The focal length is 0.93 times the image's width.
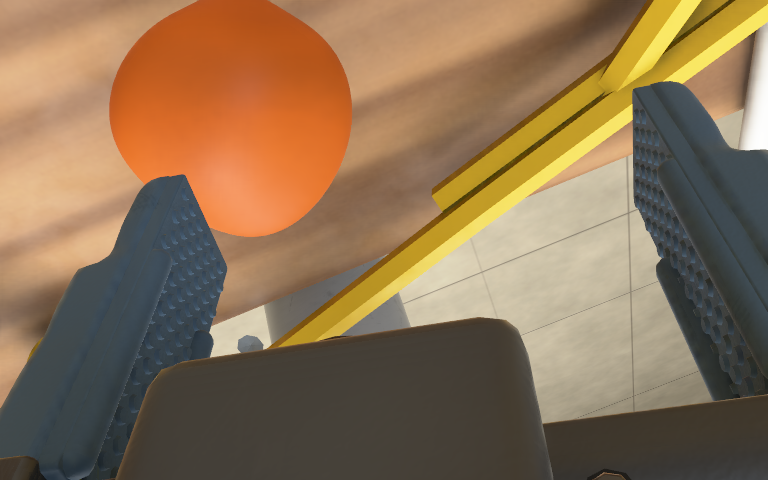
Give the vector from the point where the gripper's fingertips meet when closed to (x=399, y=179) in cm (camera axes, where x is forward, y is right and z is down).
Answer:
(20.0, 0.2, -1.8)

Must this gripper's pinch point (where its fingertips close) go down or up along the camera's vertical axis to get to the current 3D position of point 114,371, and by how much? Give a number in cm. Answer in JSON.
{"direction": "down", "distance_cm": 3.2}

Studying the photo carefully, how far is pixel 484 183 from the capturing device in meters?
0.330

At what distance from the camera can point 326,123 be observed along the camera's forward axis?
205mm

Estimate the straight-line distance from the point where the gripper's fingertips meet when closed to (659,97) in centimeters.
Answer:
5.4

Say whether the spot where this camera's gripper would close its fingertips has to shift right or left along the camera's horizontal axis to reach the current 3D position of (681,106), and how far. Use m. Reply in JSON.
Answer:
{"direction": "right", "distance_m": 0.049}

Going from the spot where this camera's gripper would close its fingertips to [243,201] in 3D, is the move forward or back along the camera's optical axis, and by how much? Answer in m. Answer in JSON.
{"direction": "forward", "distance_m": 0.045}

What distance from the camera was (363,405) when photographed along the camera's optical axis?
5.1 cm

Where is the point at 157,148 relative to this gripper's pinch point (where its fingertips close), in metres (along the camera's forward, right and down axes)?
(0.034, -0.067, -0.013)

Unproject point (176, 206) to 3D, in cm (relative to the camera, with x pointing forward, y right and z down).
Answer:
(14.9, -4.3, -0.7)

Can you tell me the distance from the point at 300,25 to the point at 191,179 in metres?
0.055

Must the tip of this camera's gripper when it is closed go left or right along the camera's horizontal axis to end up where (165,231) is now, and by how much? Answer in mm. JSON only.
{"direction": "left", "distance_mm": 49}

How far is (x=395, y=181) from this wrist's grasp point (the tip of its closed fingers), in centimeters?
20.1

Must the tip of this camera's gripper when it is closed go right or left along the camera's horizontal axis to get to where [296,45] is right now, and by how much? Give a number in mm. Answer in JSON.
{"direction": "left", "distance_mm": 30}

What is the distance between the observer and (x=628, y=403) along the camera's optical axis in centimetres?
314.8

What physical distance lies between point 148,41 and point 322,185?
63mm

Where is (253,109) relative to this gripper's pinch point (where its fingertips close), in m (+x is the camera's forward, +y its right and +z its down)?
(0.028, -0.040, -0.022)

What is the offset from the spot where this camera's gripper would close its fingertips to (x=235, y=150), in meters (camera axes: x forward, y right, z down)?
(0.030, -0.045, -0.012)

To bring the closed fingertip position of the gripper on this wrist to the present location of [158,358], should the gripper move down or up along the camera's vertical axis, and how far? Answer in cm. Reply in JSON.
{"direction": "down", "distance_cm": 3.3}

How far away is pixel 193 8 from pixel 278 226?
0.220ft
